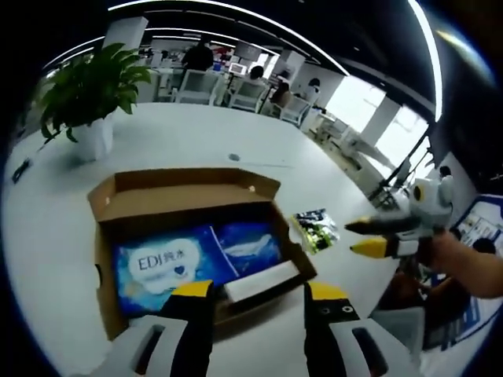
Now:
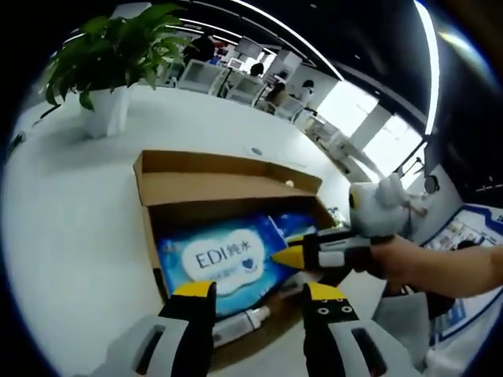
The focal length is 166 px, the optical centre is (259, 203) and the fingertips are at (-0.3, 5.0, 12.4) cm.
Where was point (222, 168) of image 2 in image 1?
[186, 180]
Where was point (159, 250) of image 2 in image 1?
[114, 254]
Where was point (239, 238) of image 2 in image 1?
[177, 246]
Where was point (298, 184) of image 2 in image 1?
[258, 189]
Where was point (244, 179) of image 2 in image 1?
[205, 188]
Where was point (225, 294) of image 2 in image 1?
[157, 294]
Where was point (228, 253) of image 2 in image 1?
[164, 259]
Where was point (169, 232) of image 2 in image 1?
[122, 240]
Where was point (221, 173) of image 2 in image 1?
[186, 184]
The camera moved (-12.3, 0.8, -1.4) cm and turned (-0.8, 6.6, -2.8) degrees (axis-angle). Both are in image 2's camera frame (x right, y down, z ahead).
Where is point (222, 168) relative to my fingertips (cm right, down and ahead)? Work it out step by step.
Match in image 1: (186, 180)
Lens distortion: too large to triangulate
Depth ≈ 33.7 cm
Right of the camera ≈ -7.8 cm
Down from the camera ≈ -7.3 cm
Offset = (right, down, depth) − fingertips = (-7.8, -7.3, 33.7) − (-0.3, 5.0, 12.4) = (-7.5, -12.3, 21.3) cm
Between the fingers? no
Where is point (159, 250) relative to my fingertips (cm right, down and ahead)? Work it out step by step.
Match in image 1: (114, 254)
Lens distortion: too large to triangulate
Depth ≈ 15.8 cm
Right of the camera ≈ -11.3 cm
Down from the camera ≈ 5.3 cm
Offset = (right, down, depth) − fingertips = (-11.3, 5.3, 15.8) − (-0.3, 5.0, 12.4) = (-11.0, 0.3, 3.4) cm
Between the fingers? no
